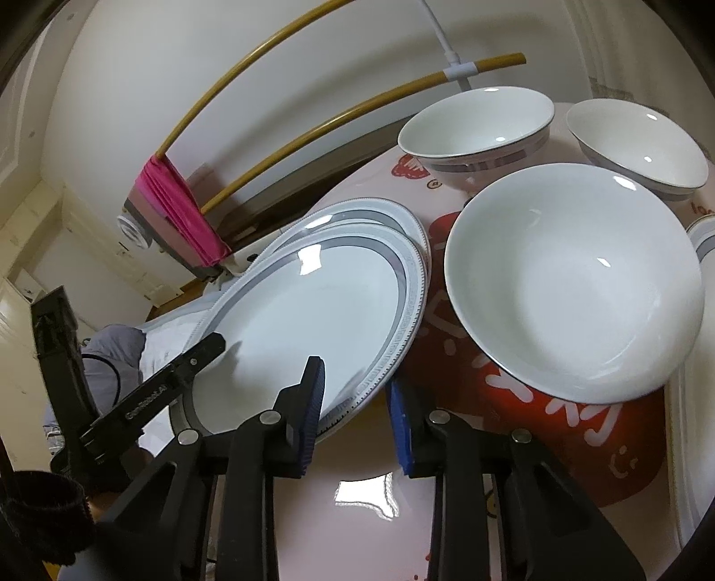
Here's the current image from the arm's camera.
- camera-to-pixel (x=448, y=392) distance: 0.131 m
- camera depth of pixel (x=161, y=297): 2.904 m
- range to pixel (x=472, y=375): 0.130 m
